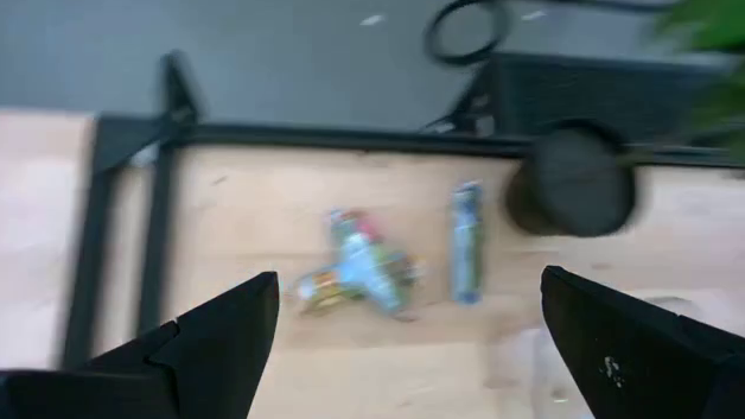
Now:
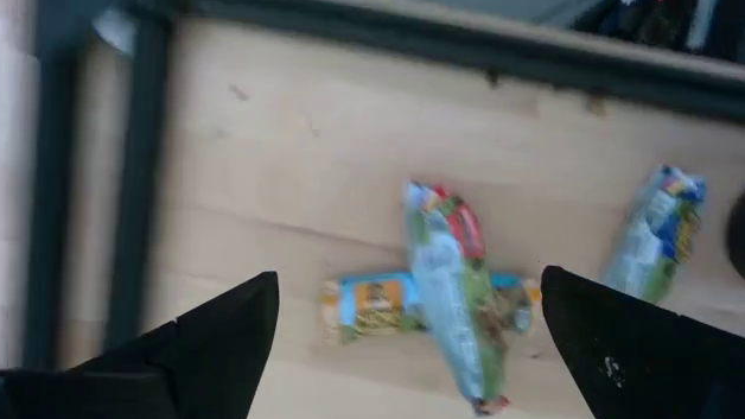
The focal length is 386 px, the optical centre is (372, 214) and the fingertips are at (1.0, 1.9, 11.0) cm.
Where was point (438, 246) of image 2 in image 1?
[354, 241]
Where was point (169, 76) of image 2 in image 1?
[175, 178]
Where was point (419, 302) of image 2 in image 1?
[350, 279]
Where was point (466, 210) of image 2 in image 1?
[366, 216]
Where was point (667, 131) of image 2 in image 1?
[458, 165]
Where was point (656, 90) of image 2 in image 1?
[443, 146]
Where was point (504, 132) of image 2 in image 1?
[376, 178]
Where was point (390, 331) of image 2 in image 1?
[337, 299]
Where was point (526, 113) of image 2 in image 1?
[384, 168]
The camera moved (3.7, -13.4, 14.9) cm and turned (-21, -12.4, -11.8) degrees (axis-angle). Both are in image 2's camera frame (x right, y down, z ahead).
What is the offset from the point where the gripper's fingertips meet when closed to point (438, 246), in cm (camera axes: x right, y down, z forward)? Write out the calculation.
Match in image 1: (354, 241)
Lens distortion: small
Without the rotation = (354, 241) rotated by (21, 12.4, 11.8) degrees = (449, 100)
Shift in y = 100 - 246 = -146 px
Pixels from centre = 100 - 214 = -114 px
Depth = (focal length * move down - pixels from centre * move ahead) / shift = (386 * (-13.4) - (-114) * 14.9) / (-146) = (-5172.4 - (-1698.6)) / (-146) = -3473.8 / (-146) = 23.8 cm
Right of the camera = (x - centre x) * depth / focal length = (438 - 372) * 23.8 / 386 = 4.1 cm
Down from the camera = (y - centre y) * depth / focal length = (246 - 214) * 23.8 / 386 = 2.0 cm
From the fingertips = (right, down, depth) - fingertips = (4.1, 2.0, 23.8) - (1.0, 1.9, 11.0) = (3.1, 0.1, 12.8) cm
If I closed now, would that point be between the fingertips? no
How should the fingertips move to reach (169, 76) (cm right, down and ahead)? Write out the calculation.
Match in image 1: (175, 178)
Lens distortion: small
Without the rotation = (175, 178) rotated by (21, 12.4, 11.8) degrees = (281, -1)
Shift in x = 281 - 169 = 112 px
Pixels from centre = 281 - 372 = -91 px
Depth = (focal length * move right - pixels from centre * move ahead) / shift = (386 * 3.7 - (-91) * 14.9) / 112 = (1428.2 - (-1355.9)) / 112 = 2784.1 / 112 = 24.9 cm
Right of the camera: about -13.3 cm
Down from the camera: about -9.0 cm
From the fingertips = (right, down, depth) - fingertips = (-13.3, -9.0, 24.9) - (1.0, 1.9, 11.0) = (-14.3, -10.9, 13.9) cm
If I closed now, would that point be between the fingertips? no
